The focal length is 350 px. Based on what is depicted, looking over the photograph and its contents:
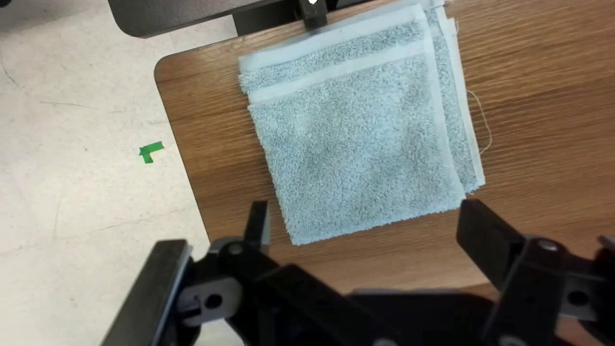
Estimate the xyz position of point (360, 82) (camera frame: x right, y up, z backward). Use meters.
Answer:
(0.043, 0.078, -0.297)

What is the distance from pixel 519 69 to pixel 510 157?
0.246 ft

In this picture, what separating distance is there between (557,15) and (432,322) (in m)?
0.313

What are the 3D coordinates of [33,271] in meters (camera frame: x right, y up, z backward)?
(-0.975, -0.344, -1.249)

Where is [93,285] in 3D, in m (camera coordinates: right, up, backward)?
(-0.769, -0.394, -1.255)

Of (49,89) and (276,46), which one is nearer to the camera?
(276,46)

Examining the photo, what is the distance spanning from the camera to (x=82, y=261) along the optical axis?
1.232 meters

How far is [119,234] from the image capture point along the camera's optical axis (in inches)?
47.31

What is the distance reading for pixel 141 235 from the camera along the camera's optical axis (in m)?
1.199

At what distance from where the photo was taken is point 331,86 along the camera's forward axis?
30.0 centimetres

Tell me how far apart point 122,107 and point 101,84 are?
90mm

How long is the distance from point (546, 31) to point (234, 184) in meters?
0.298

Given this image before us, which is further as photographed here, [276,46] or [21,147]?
[21,147]

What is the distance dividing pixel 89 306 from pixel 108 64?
85.9 cm

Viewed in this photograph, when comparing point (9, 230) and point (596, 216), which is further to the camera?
point (9, 230)

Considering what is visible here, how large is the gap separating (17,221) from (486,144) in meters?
1.466

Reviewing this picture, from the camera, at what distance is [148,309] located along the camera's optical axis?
0.279ft

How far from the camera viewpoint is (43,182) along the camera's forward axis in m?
1.164

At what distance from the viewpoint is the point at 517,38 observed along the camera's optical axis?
0.289 meters

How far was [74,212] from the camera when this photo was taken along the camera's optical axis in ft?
3.894

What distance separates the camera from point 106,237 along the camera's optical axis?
120.5cm
